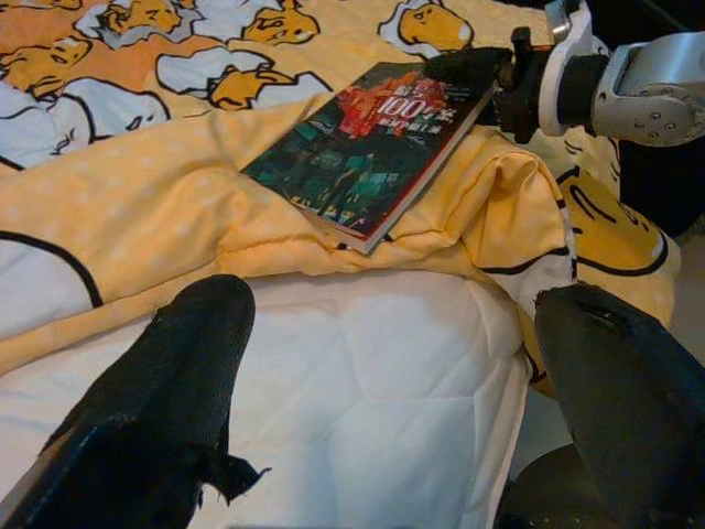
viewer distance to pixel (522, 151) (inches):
12.2
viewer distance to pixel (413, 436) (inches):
11.1
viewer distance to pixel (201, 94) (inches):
18.9
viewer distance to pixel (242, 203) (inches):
12.5
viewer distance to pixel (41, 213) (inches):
11.5
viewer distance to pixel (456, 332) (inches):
13.0
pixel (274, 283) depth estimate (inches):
13.1
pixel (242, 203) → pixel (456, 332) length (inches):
7.1
